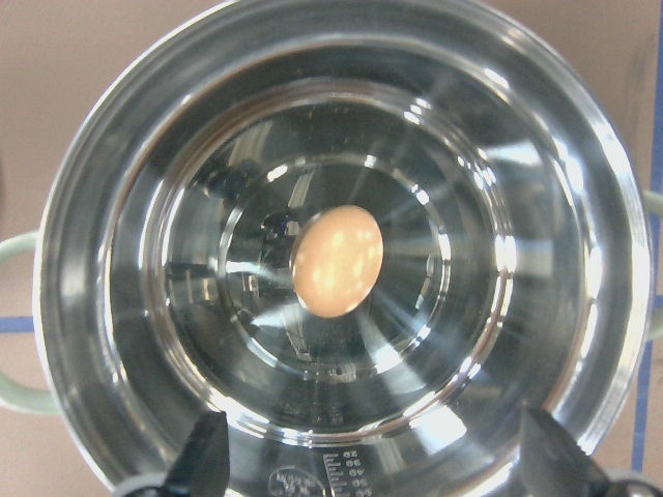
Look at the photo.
fingertip centering move for the egg: left by 0.4 inches, up by 1.9 inches
depth reading for the egg: 9.6 inches
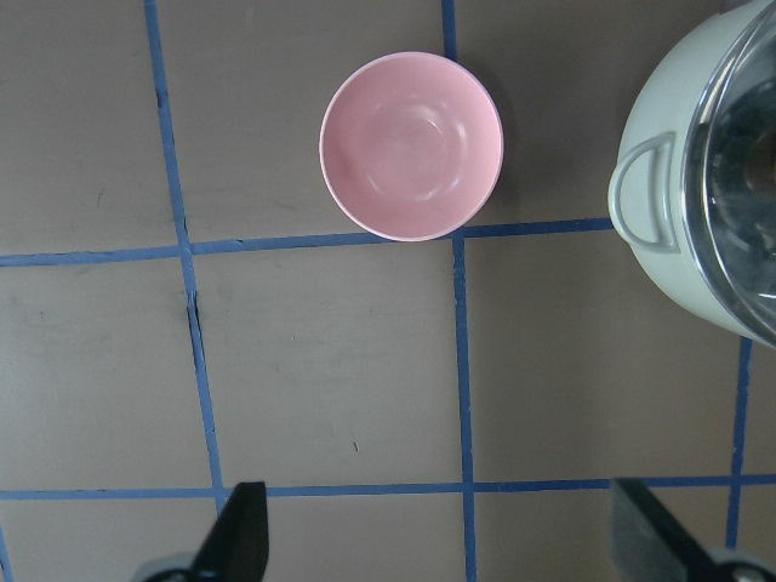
fingertip centering move for the lid: right by 9.2 inches, up by 4.2 inches
depth reading for the lid: 16.0 inches
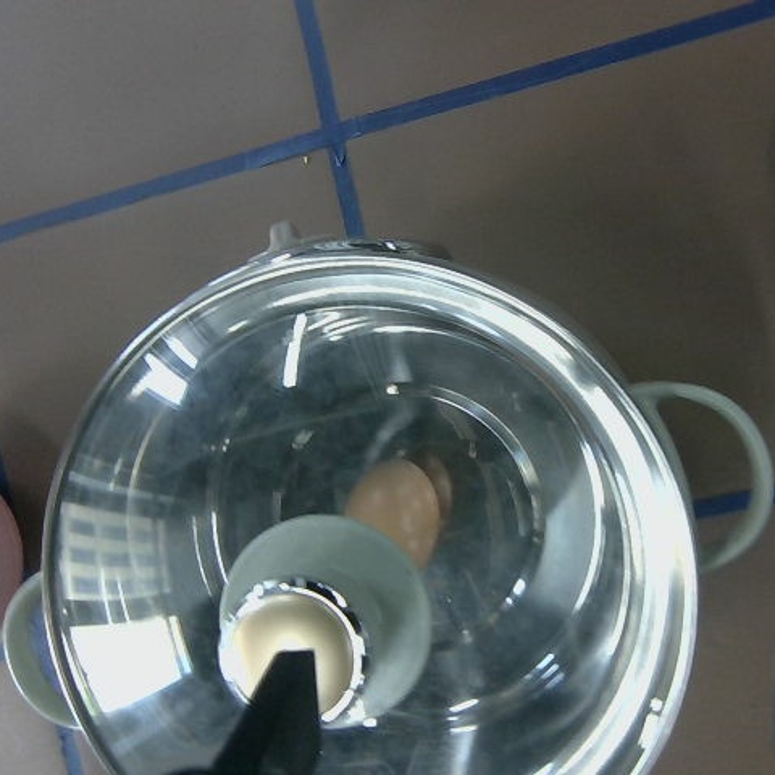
fingertip centering move for the lid at (362, 386): left by 2.7 inches, up by 1.6 inches
depth reading for the lid at (362, 386): 13.5 inches
